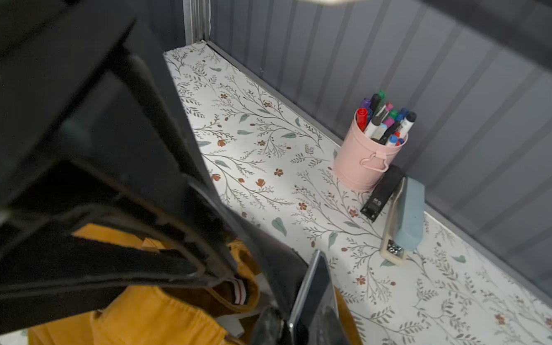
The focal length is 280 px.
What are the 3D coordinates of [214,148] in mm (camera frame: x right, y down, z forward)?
(-109, -41, 514)

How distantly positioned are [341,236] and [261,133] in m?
0.244

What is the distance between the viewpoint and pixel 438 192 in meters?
0.502

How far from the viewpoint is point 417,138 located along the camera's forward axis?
1.583 feet

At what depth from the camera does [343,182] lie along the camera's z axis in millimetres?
512

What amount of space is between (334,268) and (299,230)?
0.248ft

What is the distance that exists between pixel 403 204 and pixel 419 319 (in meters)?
0.156

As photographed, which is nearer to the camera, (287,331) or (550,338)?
(287,331)

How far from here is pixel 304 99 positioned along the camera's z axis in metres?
0.628

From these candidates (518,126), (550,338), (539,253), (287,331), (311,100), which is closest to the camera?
(287,331)

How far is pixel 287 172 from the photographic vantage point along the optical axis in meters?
0.506

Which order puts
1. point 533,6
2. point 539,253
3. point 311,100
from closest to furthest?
1. point 533,6
2. point 539,253
3. point 311,100

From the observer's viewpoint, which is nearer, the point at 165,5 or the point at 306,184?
the point at 306,184

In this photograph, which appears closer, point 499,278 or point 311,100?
point 499,278

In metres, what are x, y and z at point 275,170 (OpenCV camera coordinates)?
(0.001, -0.004, 0.506)

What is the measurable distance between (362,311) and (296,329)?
344 millimetres

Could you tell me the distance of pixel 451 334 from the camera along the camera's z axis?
0.380 meters

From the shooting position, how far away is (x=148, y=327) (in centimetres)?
16.2

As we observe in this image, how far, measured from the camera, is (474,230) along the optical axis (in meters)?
0.490

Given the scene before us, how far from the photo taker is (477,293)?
0.422 meters

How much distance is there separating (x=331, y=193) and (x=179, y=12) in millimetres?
547

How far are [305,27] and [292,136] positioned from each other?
7.89 inches

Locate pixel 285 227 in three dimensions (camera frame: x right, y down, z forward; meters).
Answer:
(0.017, 0.080, 0.440)
